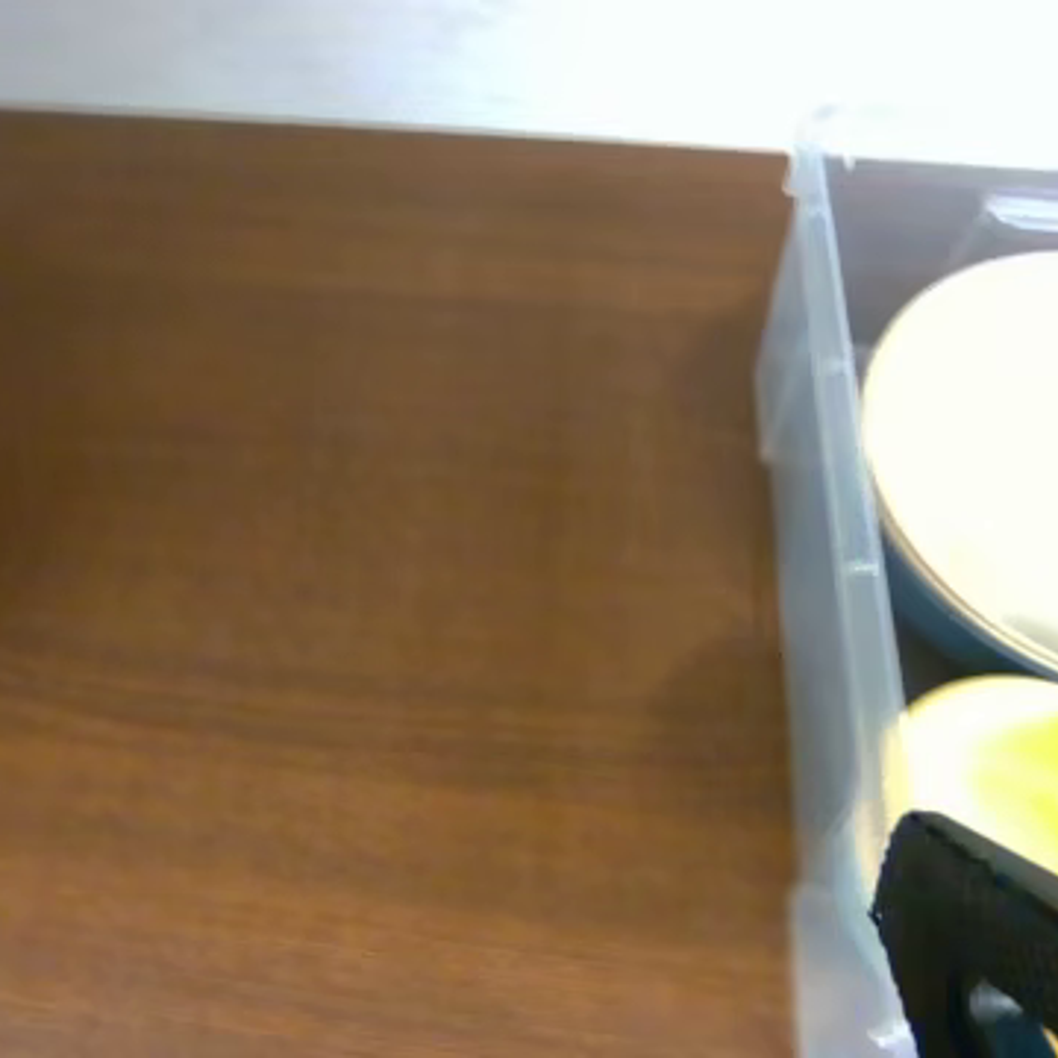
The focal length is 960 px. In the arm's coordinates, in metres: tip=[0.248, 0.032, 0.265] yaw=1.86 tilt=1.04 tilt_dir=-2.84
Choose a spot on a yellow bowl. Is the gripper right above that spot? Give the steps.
Yellow bowl: at (1041, 765)
Where the gripper would land: below the image
Error right in the image ≈ 0.209 m
Error up in the image ≈ 0.093 m
Image right, in the arm's axes = (cos(yaw), sin(yaw)) = (cos(1.86), sin(1.86)) = (-0.285, 0.958)
Image up, in the arm's axes = (-sin(yaw), cos(yaw)) = (-0.958, -0.285)
Move = error right × image right + error up × image up = 0.209 × (-0.285, 0.958) + 0.093 × (-0.958, -0.285) = (-0.149, 0.174) m
New position = tip + move = (0.248, 0.032) + (-0.149, 0.174) = (0.099, 0.206) m
Length of the move = √((-0.149)² + 0.174²) = 0.229 m
Lined up (within 0.02 m)? 0.229 ≥ 0.02, so no
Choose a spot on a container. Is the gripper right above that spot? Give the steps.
Container: at (933, 192)
Where the gripper would land: below the image
Error right in the image ≈ 0.207 m
Error up in the image ≈ 0.321 m
Image right, in the arm's axes = (cos(yaw), sin(yaw)) = (cos(1.86), sin(1.86)) = (-0.285, 0.958)
Image up, in the arm's axes = (-sin(yaw), cos(yaw)) = (-0.958, -0.285)
Move = error right × image right + error up × image up = 0.207 × (-0.285, 0.958) + 0.321 × (-0.958, -0.285) = (-0.367, 0.107) m
New position = tip + move = (0.248, 0.032) + (-0.367, 0.107) = (-0.119, 0.139) m
Length of the move = √((-0.367)² + 0.107²) = 0.382 m
Lined up (within 0.02 m)? 0.382 ≥ 0.02, so no
